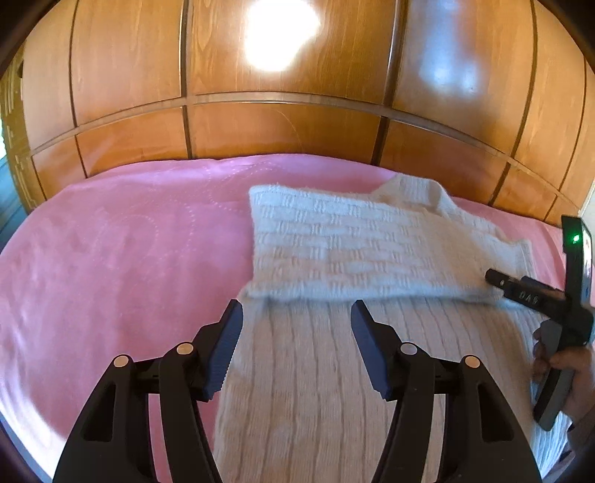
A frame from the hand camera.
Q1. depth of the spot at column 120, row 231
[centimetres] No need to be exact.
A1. Approximately 24 centimetres.

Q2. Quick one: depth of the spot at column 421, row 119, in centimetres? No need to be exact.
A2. 35 centimetres from the camera.

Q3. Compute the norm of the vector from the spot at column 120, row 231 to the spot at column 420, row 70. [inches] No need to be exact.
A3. Straight line: 22 inches.

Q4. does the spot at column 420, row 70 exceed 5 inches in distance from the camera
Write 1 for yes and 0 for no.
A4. 1

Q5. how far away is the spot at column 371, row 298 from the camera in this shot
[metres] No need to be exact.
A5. 0.19 metres, roughly.

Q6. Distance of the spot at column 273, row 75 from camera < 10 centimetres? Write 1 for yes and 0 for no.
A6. 0

